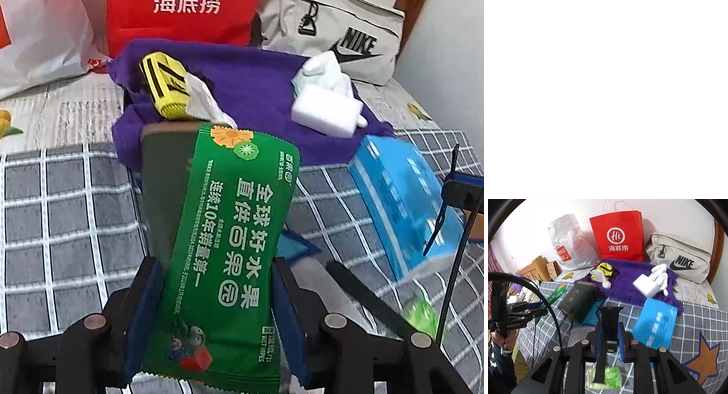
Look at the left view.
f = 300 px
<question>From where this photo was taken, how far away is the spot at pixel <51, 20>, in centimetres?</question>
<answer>The spot at pixel <51, 20> sits about 23.8cm away.</answer>
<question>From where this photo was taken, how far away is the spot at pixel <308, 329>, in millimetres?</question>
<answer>Approximately 78mm.</answer>
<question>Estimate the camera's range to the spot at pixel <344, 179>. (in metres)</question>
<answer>Roughly 0.340m.</answer>
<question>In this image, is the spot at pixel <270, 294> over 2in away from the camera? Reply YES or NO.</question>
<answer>YES</answer>
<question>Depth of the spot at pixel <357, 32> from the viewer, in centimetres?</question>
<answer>Somewhere near 45.4cm.</answer>
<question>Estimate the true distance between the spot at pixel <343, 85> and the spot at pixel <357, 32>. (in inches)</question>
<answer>Around 6.7in.</answer>
